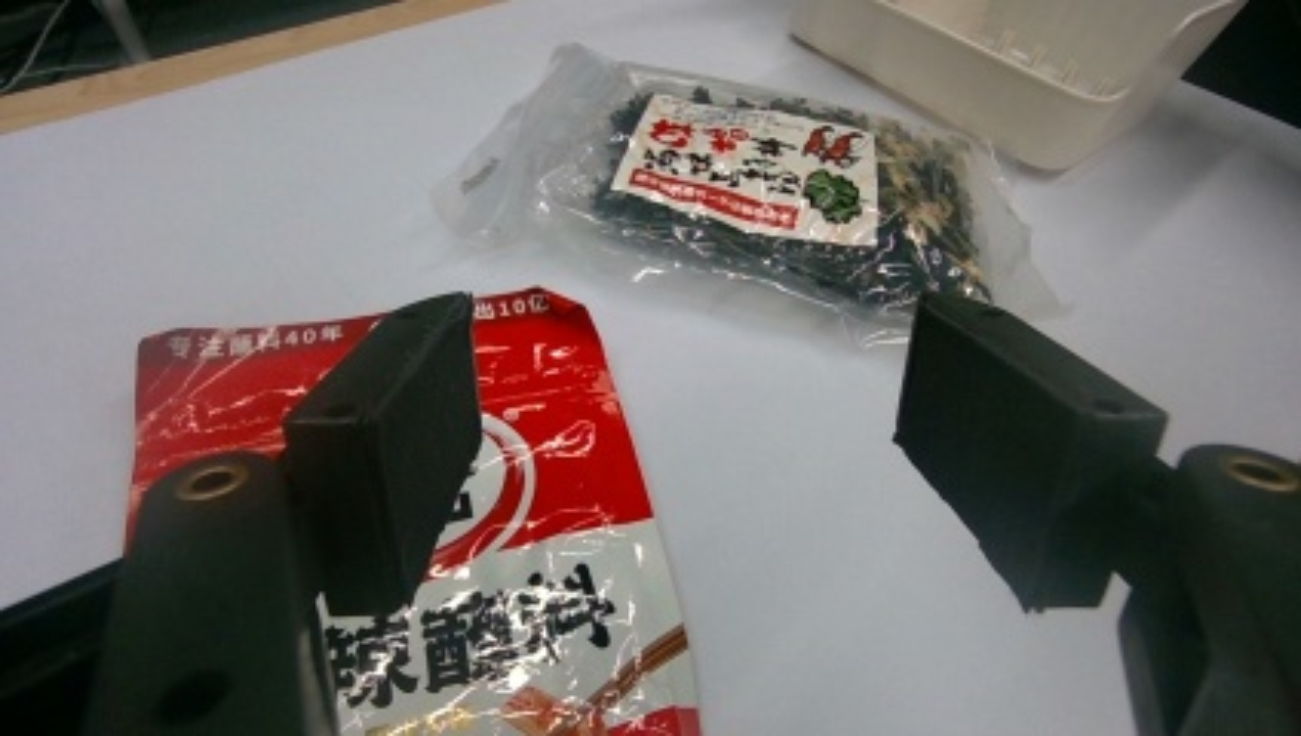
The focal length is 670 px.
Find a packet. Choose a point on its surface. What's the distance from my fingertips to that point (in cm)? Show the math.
Where the fingertips would meet: at (679, 339), depth ≈ 10.8 cm
Packet: at (747, 182), depth ≈ 31.3 cm
Ahead = object depth - fingertip depth = 31.3 - 10.8 = 20.5 cm
Right of the fingertips ≈ 4.1 cm
Down from the fingertips ≈ -8.3 cm
Total distance = √(ahead² + right² + down²) = √(20.5² + 4.1² + (-8.3)²) = 22.5 cm
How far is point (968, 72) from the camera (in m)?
0.378
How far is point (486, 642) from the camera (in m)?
0.188
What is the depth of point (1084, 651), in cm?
21.3
